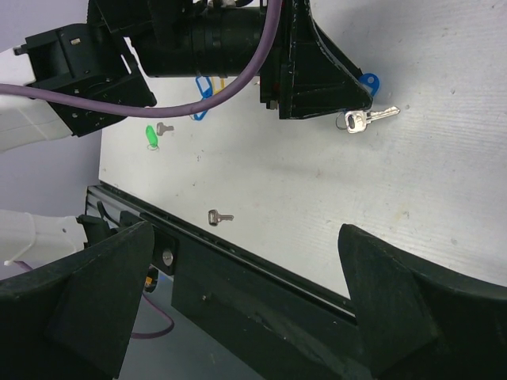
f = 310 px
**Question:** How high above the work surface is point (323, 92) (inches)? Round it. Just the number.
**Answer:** 3

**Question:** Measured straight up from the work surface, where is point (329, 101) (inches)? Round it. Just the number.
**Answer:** 3

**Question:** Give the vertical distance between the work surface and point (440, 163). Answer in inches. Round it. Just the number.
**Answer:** 0

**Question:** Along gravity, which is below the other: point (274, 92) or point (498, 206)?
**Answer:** point (498, 206)

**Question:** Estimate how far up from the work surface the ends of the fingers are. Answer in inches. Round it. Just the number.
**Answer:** 8

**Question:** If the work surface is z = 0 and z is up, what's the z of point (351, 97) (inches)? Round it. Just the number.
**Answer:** 2

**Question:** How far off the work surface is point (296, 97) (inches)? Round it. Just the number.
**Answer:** 4

